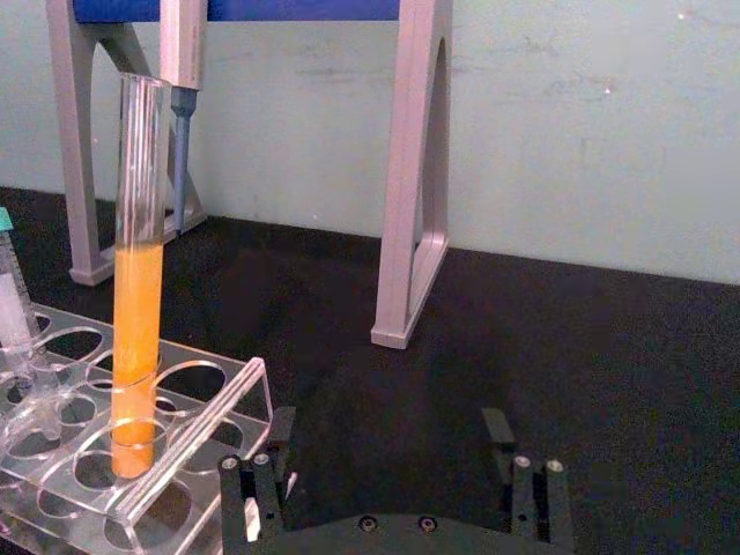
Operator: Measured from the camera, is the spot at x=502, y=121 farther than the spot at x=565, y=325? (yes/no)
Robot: Yes
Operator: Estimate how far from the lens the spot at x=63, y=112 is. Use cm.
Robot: Around 35.9 centimeters
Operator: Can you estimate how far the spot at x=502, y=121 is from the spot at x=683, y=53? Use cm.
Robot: Around 13.5 centimeters
